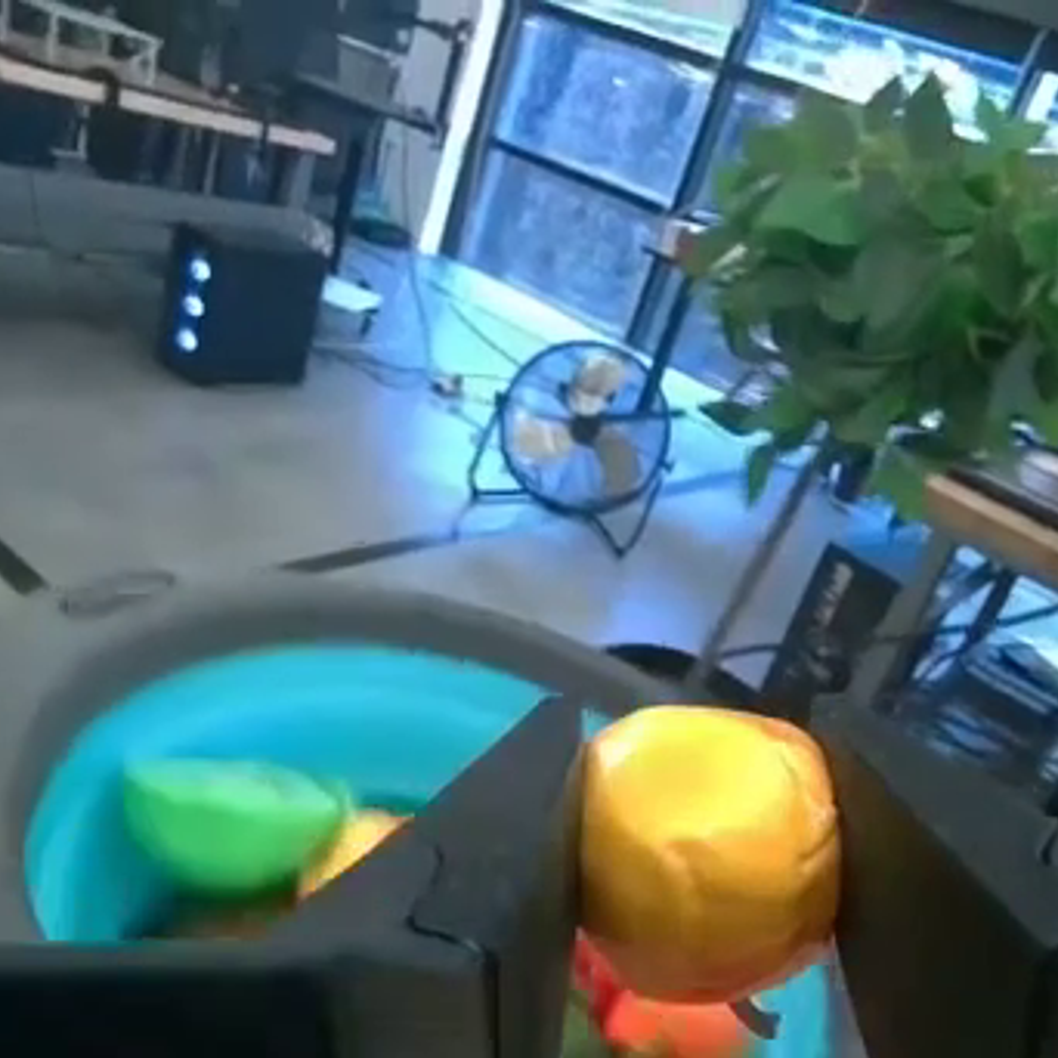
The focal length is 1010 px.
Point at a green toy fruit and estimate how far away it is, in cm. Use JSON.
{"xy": [230, 821], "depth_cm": 22.9}
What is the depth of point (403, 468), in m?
3.23
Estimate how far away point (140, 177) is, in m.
3.23
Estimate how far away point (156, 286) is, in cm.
362.0
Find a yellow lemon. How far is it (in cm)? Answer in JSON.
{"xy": [713, 821], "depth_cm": 8.8}
